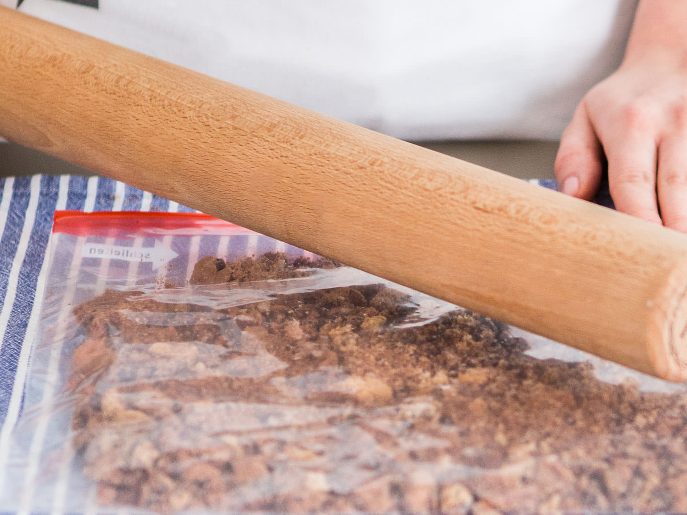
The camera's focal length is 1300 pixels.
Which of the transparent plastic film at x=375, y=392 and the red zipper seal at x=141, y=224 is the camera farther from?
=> The red zipper seal is the farther one.
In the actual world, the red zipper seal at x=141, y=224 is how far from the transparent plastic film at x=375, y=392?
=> It's about 0.139 meters.
